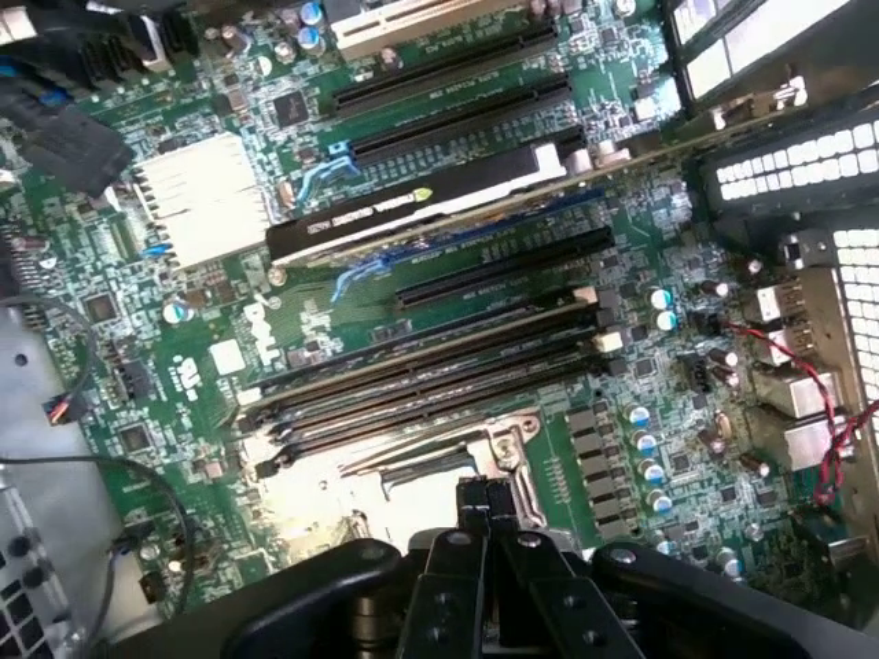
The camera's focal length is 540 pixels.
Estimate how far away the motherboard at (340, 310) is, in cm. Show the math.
Actual span ≈ 29.8 cm
Opposite edges: (83, 310), (801, 310)
Span in pixels = 801 − 83 = 718 px
Depth = focal length × actual span / span in pixels = 540 × 29.8 / 718 = 22.4 cm
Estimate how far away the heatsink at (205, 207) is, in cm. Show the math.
Actual span ≈ 4.5 cm
Opposite edges: (184, 148), (222, 255)
Span in pixels = √((222 − 184)² + (255 − 148)²) = 114 px
Depth = focal length × actual span / span in pixels = 540 × 4.5 / 114 = 21.3 cm
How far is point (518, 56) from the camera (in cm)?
21.1
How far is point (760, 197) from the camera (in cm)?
18.4
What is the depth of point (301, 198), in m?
0.205
